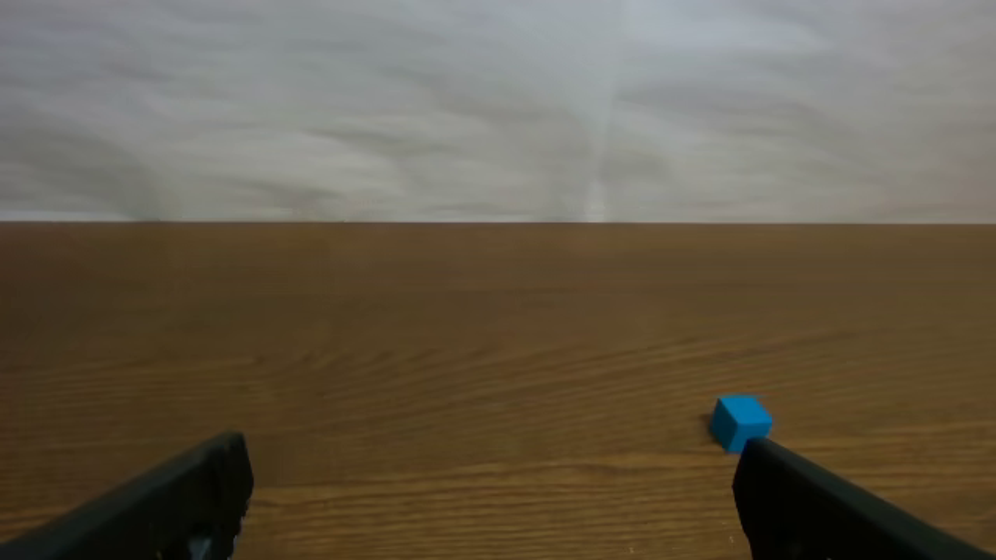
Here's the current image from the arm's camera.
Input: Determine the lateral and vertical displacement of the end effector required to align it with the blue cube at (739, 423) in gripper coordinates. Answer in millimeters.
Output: Move the gripper 154 millimetres to the right and 157 millimetres down.
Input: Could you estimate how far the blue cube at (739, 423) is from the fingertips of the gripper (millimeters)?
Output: I estimate 292 millimetres.
